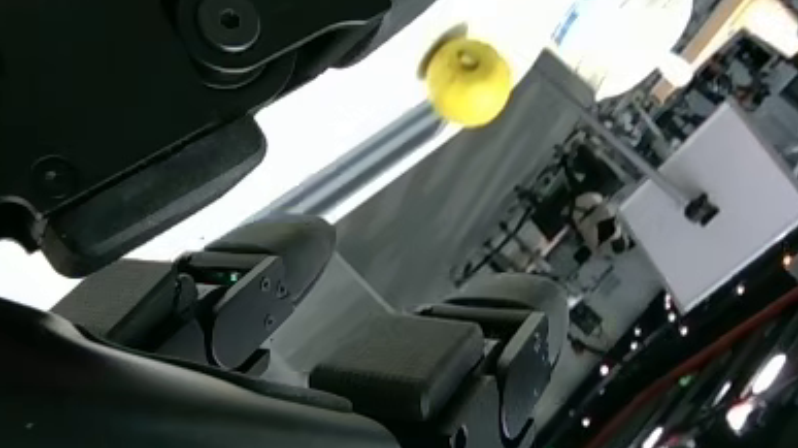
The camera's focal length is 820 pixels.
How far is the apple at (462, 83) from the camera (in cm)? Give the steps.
Real size ≈ 5.5 cm
Opposite edges: (435, 112), (496, 50)
Size in pixels = √((496 − 435)² + (112 − 50)²) = 87 px
Depth = focal length × real size ÷ size in pixels = 820 × 5.5 ÷ 87 = 51.8 cm
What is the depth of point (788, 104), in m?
5.534
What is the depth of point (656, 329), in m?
5.650
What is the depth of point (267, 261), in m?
0.136
